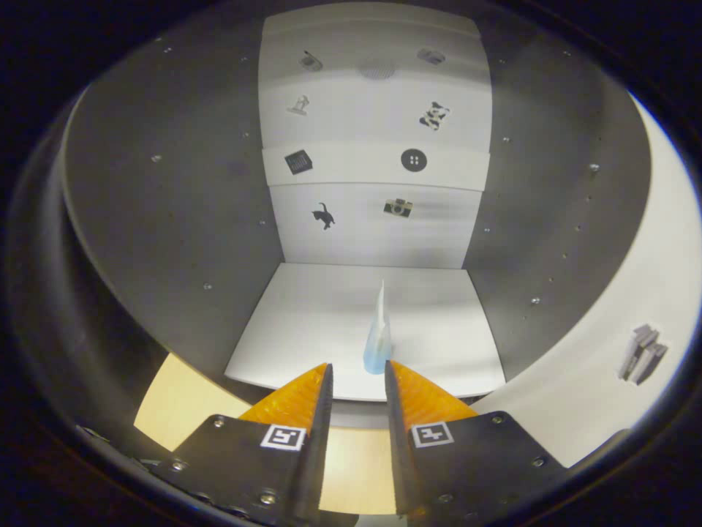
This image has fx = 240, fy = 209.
Operator: distance camera the point at (306, 290)
(Unit: meters) A rough figure will do. Just the number.
Robot: 0.36
Operator: which one closer to camera, the light wooden tabletop at pixel (180, 402) or the white floor at pixel (297, 321)?
Robot: white floor
Operator: how much deeper in the frame is the back panel at pixel (374, 219) than the point at (441, 112)
(Unit: meters) A rough figure will do. Just the number.
Robot: 0.12
Operator: Guess how far the point at (297, 275) is from the lens. (Unit: meters) A rough figure will do. Just the number.
Robot: 0.40
